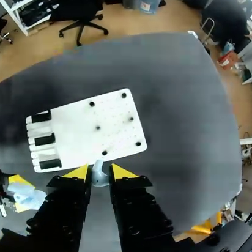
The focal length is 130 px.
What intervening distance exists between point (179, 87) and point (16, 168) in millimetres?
542

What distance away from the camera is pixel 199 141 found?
32.7 centimetres

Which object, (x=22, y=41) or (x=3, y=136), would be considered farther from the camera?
(x=22, y=41)

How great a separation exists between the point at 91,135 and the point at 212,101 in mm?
384

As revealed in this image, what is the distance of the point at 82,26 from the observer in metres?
1.05

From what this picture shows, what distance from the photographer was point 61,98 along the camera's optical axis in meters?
0.31

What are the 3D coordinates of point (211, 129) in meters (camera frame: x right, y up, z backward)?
(0.266, -0.014, -0.337)

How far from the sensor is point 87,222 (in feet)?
0.89

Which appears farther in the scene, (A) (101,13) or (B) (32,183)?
(A) (101,13)

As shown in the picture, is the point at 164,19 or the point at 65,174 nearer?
the point at 65,174

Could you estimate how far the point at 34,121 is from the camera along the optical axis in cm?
26.5

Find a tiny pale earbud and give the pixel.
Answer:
[98, 174]

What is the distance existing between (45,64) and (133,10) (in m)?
1.78

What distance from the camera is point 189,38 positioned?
38.4 cm

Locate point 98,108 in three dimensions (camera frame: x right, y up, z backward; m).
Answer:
(-0.067, 0.044, -0.306)

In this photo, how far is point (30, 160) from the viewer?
0.907 ft

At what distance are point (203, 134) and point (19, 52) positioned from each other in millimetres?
2043

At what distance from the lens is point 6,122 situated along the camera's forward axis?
279 mm
